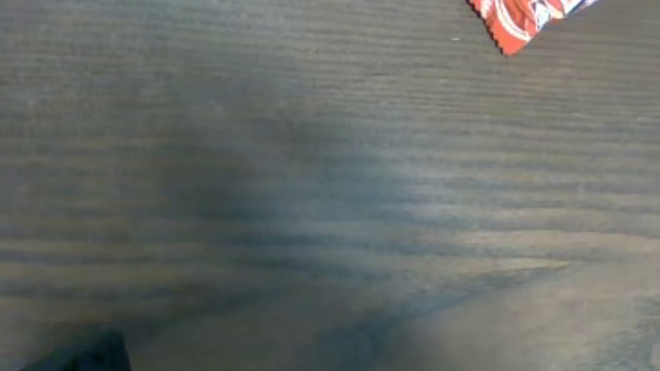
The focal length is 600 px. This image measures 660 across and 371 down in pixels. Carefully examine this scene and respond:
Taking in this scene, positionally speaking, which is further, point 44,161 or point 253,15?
point 253,15

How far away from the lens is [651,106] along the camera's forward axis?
24.1cm

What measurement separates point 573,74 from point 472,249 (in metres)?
0.097

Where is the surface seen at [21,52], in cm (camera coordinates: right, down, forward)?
(-10.1, -4.5, 20.9)

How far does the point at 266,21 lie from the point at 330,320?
0.115 metres

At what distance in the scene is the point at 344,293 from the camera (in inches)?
7.52

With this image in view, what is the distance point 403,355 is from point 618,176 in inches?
4.49

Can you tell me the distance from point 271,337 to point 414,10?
142 mm

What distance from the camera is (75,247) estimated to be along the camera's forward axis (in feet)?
0.610

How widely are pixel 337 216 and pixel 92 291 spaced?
7.5 cm

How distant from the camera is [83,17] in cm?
21.8

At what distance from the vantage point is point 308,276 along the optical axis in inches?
7.54

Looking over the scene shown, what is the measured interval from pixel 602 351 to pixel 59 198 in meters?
0.181

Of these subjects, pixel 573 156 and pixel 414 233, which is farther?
pixel 573 156

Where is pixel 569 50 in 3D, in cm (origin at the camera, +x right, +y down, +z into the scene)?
(10.5, -5.9, 24.7)

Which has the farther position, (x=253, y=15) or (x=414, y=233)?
(x=253, y=15)

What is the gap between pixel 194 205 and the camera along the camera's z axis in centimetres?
19.6

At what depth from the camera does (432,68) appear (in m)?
0.231

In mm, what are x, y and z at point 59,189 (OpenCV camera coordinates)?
(-81, 1, 192)

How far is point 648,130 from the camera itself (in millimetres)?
235

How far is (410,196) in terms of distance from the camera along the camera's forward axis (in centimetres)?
20.8
